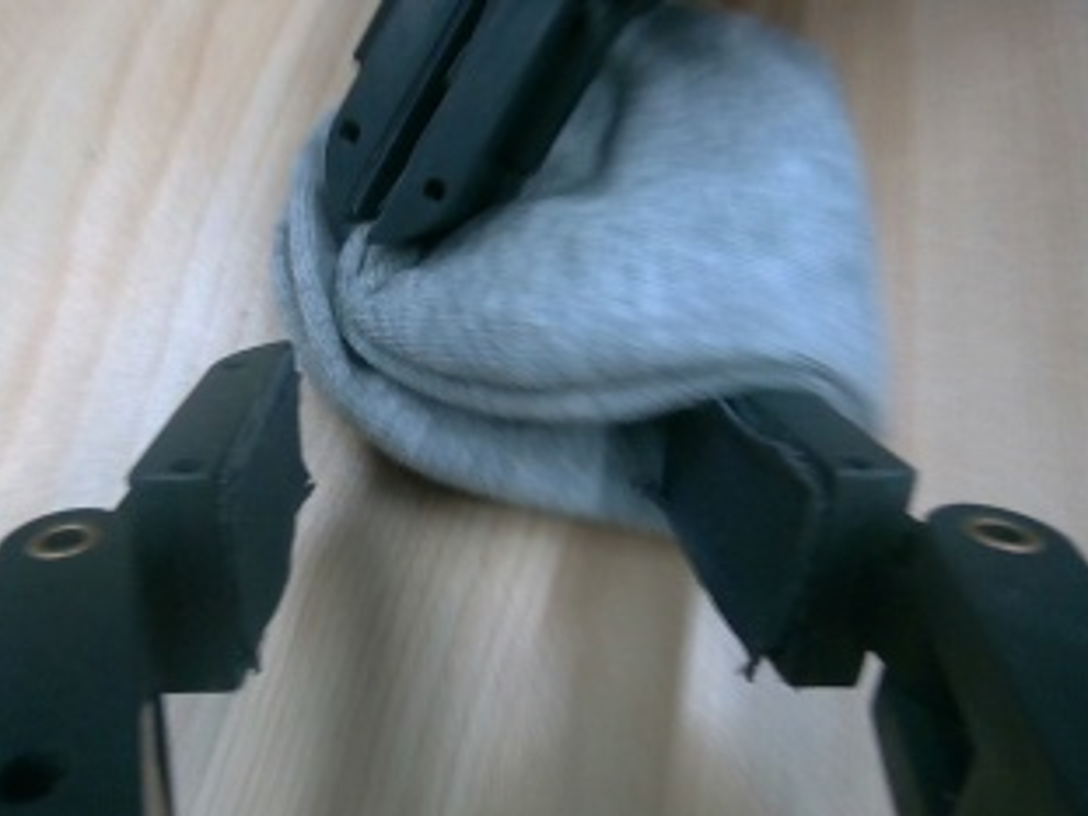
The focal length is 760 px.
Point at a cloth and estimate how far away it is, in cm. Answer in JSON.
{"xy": [603, 278], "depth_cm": 8.3}
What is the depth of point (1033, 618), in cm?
5.7
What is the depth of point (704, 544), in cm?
8.7
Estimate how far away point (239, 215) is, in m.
0.141
